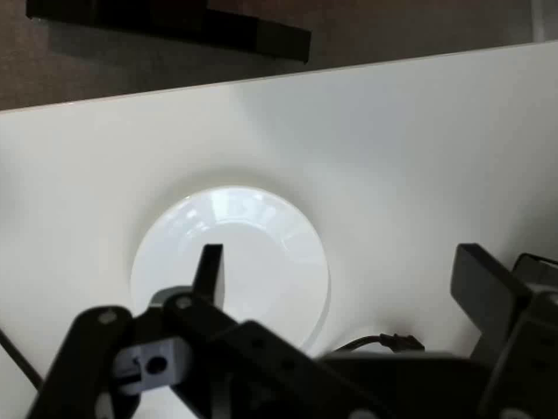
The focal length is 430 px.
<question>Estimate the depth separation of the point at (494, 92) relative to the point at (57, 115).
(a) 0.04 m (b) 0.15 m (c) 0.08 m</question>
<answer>c</answer>
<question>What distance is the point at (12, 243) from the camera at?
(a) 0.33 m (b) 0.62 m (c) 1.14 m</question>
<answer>a</answer>
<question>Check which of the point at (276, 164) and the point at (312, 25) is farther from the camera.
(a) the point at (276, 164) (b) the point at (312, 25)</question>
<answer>b</answer>
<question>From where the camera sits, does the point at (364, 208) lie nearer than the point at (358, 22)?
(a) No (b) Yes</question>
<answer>b</answer>
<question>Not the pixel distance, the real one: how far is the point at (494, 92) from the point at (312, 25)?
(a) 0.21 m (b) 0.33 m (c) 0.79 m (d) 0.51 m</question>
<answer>c</answer>
